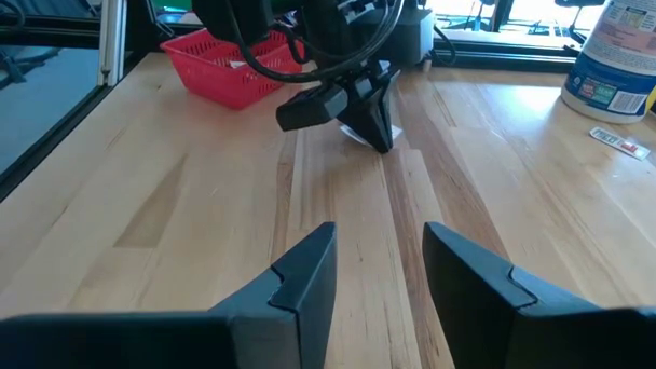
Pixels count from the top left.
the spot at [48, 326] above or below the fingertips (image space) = below
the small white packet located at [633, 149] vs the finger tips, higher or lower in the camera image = higher
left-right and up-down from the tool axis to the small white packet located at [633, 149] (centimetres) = right 32.4; down 6.0
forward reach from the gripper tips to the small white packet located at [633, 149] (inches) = 11.9
